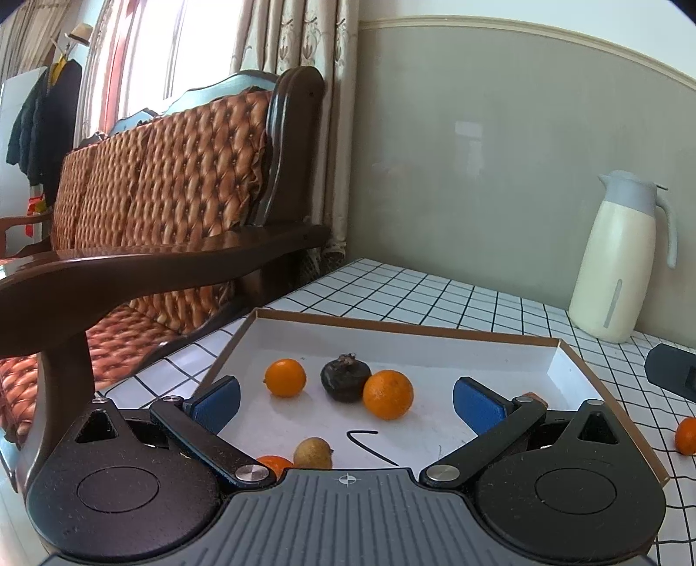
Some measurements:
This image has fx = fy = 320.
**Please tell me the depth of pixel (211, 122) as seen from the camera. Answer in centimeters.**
The depth of pixel (211, 122) is 58.8 centimeters.

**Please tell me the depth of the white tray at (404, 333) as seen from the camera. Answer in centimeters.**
The depth of the white tray at (404, 333) is 31.2 centimeters.

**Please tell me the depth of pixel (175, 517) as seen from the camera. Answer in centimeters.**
The depth of pixel (175, 517) is 4.3 centimeters.

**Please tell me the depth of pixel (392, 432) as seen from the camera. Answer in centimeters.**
The depth of pixel (392, 432) is 23.7 centimeters.

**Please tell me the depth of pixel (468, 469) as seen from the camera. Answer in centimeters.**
The depth of pixel (468, 469) is 6.1 centimeters.

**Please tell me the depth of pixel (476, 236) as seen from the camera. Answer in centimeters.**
The depth of pixel (476, 236) is 59.6 centimeters.

